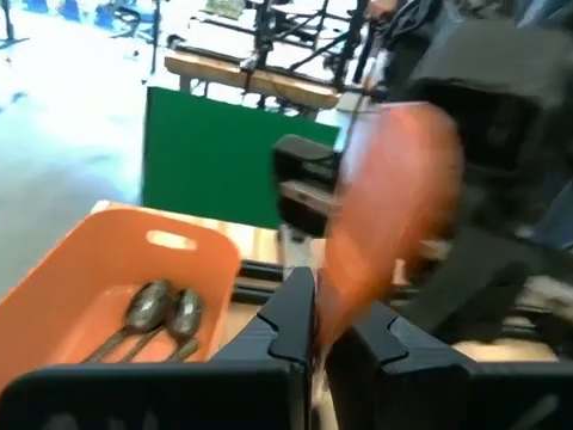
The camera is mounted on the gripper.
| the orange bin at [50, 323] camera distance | 0.391 m |
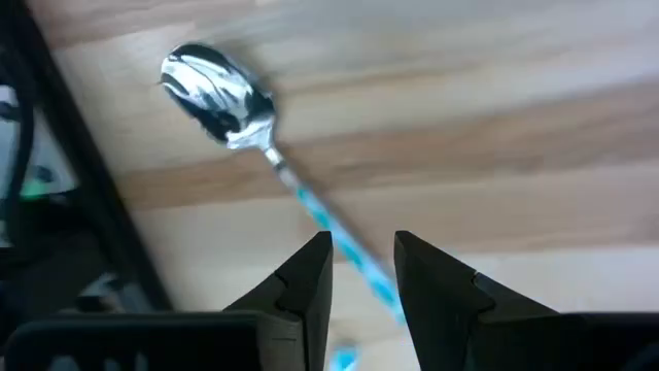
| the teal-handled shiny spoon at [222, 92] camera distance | 0.148 m |
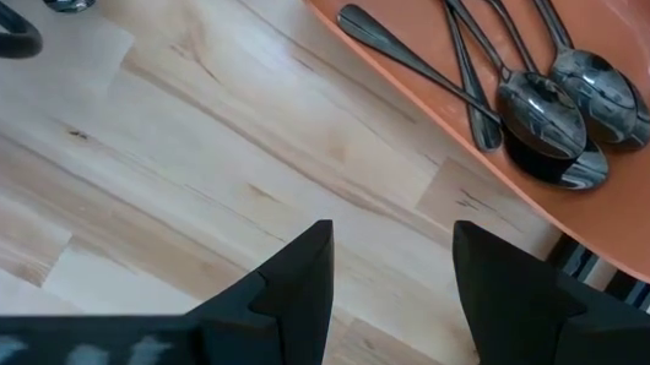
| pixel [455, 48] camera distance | 0.260 m |
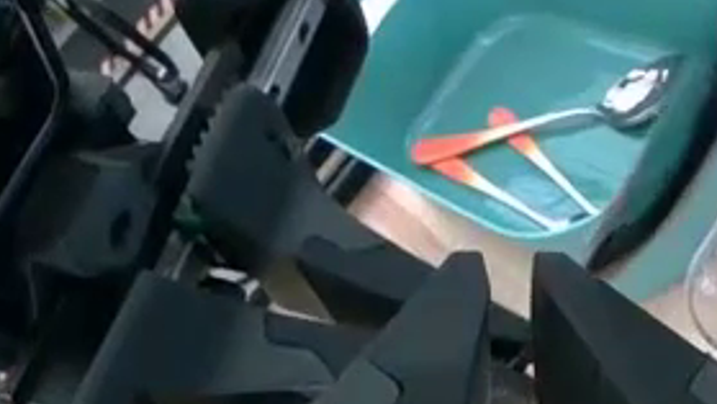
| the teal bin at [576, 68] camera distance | 0.535 m |
